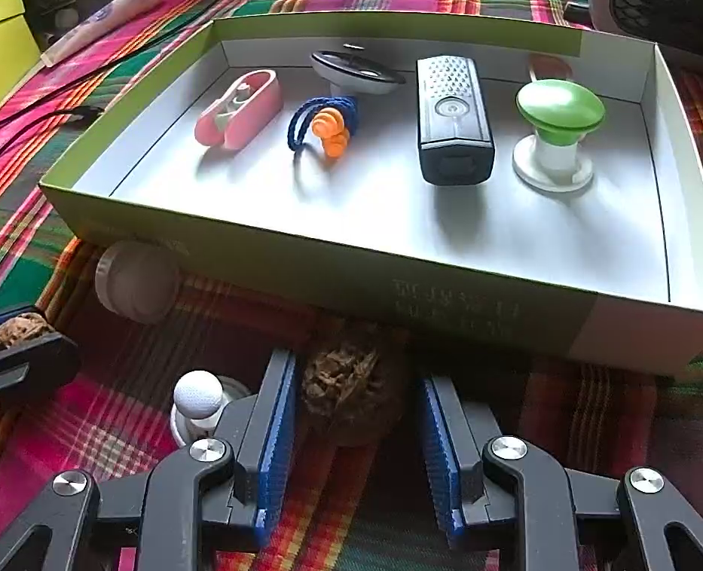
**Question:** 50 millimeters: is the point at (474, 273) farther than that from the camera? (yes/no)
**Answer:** Yes.

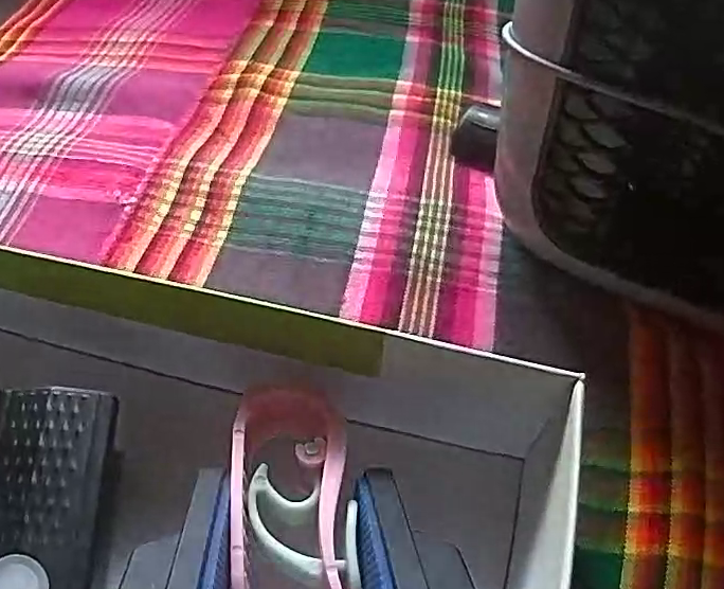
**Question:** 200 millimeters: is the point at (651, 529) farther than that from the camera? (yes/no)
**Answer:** No.

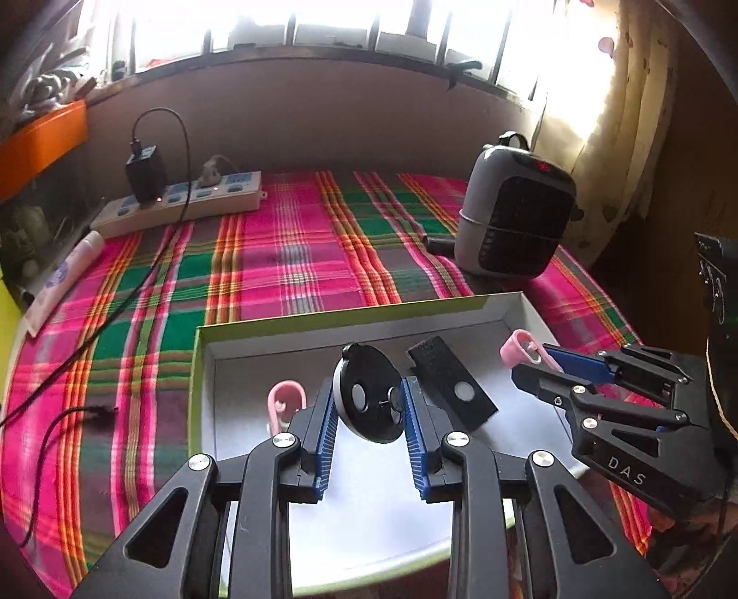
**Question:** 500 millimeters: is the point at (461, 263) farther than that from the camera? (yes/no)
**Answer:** No.

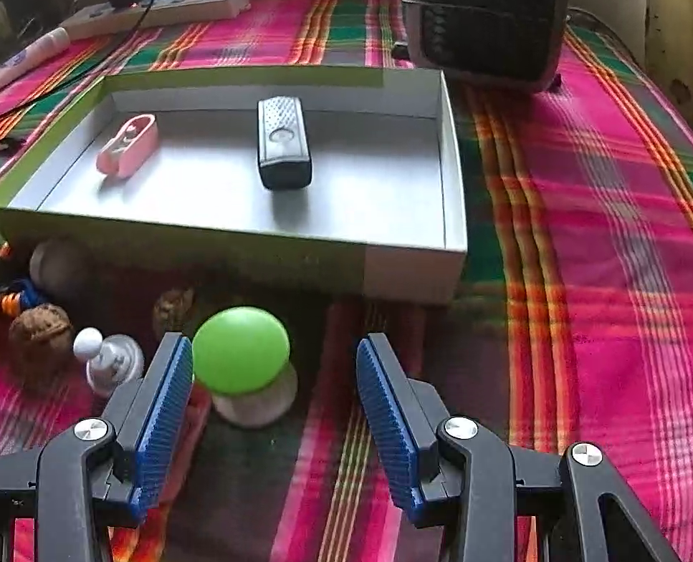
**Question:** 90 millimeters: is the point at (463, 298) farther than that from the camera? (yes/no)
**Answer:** Yes.

